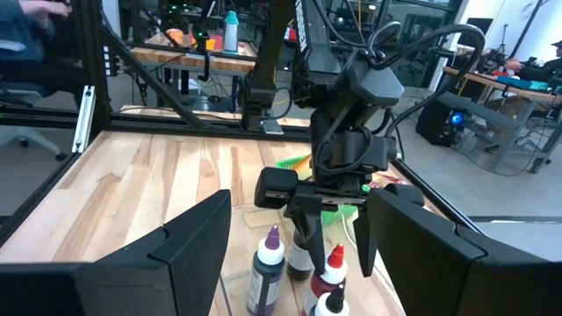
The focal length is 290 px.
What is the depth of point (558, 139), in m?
2.922
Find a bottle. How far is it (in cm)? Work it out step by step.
Position in the image: (266, 273)
Edges: (252, 268), (282, 272)
Span in pixels = √((282 − 252)² + (272 − 268)²) = 30 px
True span ≈ 3.2 cm
Distance = focal length × true span / span in pixels = 290 × 3.2 / 30 = 30.9 cm
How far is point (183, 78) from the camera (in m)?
2.856
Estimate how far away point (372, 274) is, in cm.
41.6
